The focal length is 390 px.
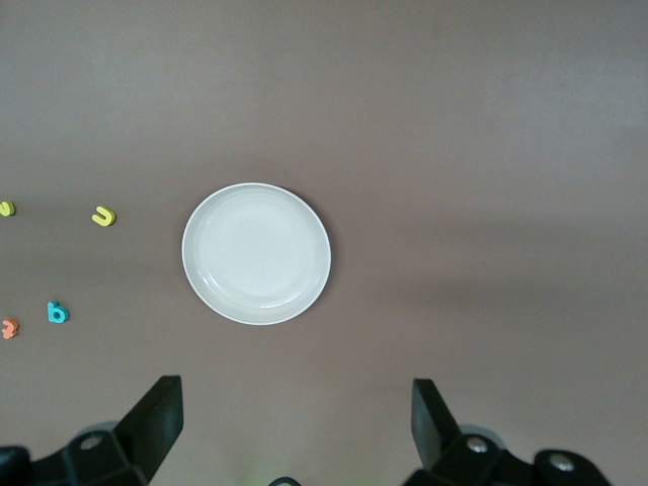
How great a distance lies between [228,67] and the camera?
1.584ft

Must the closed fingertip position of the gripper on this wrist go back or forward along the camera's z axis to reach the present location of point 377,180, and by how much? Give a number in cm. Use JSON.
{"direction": "forward", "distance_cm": 35.1}

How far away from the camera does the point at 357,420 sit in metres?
0.61

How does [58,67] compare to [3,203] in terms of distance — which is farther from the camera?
[3,203]

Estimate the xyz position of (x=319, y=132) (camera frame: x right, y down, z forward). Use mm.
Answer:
(-9, -144, 500)

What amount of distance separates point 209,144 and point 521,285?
1.535 feet

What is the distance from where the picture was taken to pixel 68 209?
1.767 ft

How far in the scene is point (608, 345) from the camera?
1.857ft

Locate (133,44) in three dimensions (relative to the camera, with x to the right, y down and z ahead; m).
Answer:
(-0.239, -0.248, 0.479)

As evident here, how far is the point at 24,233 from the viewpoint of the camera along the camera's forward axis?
0.55 meters

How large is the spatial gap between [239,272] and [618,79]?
541 millimetres

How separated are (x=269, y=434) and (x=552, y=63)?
661mm

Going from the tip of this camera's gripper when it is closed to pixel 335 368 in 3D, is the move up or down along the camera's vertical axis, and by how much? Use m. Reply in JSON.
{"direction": "down", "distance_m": 0.127}

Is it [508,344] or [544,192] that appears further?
[508,344]

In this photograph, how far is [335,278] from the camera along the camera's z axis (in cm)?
55.4

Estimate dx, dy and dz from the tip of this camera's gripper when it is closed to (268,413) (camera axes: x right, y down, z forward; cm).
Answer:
(-8.1, 20.8, 45.5)

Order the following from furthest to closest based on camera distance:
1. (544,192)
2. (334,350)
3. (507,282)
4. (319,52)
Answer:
(334,350), (507,282), (544,192), (319,52)

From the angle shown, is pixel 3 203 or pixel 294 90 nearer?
pixel 294 90

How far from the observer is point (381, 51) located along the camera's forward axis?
47.3cm

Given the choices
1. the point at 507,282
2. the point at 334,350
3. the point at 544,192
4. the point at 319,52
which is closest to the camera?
the point at 319,52

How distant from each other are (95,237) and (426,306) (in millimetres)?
479

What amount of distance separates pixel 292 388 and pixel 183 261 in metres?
0.26

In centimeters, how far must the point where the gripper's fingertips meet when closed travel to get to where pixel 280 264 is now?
38.8

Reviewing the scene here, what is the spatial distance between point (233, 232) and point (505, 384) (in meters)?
0.46

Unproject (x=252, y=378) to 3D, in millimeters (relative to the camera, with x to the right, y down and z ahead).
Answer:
(-114, 206, 602)

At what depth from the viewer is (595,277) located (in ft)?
1.77

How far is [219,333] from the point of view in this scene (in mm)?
583
